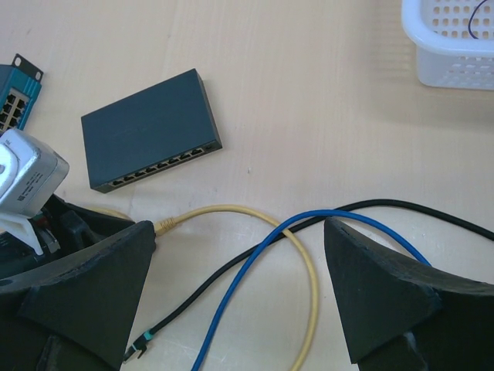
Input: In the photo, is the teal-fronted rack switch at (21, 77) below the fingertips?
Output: No.
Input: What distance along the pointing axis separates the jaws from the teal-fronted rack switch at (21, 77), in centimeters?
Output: 29.9 centimeters in the pointing direction.
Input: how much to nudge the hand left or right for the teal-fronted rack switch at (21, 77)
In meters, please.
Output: 0.303 meters left, more or less.
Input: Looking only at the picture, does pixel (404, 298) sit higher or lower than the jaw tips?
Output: In the picture, pixel (404, 298) appears lower than the jaw tips.
